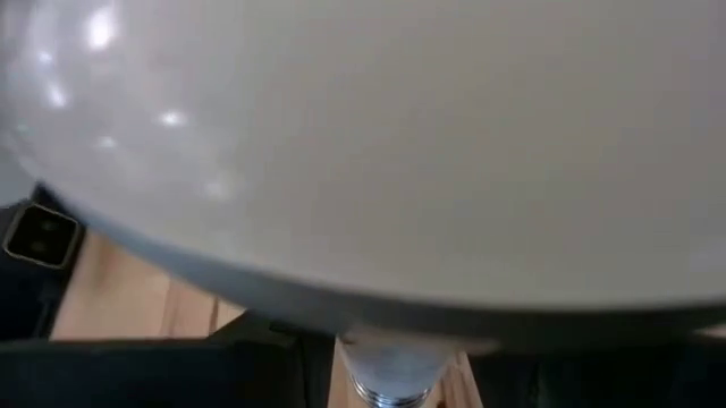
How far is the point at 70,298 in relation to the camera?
29.1 centimetres

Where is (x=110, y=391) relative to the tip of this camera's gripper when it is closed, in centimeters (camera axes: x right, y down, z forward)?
(-3.5, 0.0, -7.4)

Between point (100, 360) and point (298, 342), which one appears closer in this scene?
point (100, 360)

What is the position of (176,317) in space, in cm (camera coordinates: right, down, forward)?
(-13.0, 8.1, 25.8)

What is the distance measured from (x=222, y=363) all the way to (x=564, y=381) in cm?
5.1

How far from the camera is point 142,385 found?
0.116 ft

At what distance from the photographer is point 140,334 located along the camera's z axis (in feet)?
0.850

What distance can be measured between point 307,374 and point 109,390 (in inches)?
1.31

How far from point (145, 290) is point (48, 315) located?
86 millimetres

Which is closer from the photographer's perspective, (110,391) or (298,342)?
(110,391)

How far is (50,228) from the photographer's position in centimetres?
30.2

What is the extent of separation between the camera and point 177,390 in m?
0.035

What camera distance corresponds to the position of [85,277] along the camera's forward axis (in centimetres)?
29.9

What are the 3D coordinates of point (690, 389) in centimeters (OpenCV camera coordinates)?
(3.3, 1.9, 3.7)

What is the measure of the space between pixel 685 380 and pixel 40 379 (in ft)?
0.209

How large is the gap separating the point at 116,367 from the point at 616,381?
57mm

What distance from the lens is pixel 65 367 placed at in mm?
35

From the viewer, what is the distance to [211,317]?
0.252m

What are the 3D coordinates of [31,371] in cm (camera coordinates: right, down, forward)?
(-3.1, 1.6, 3.5)

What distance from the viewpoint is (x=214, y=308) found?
10.03 inches

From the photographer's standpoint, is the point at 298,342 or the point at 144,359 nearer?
the point at 144,359

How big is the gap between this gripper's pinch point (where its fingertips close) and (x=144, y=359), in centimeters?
8.1

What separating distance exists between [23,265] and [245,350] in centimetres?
34.5
